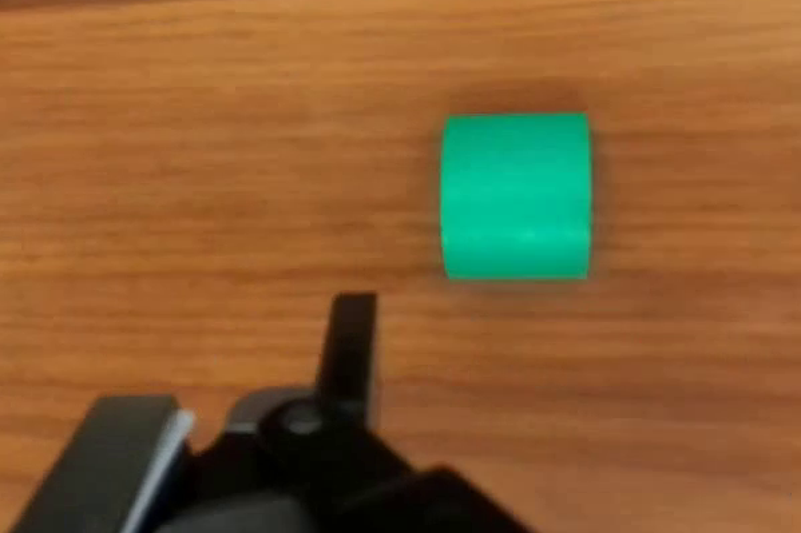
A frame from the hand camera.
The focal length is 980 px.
Find the true width of the block. Round it. Around 3 cm.
What's the camera's distance to the block? Round it. Around 19 cm.
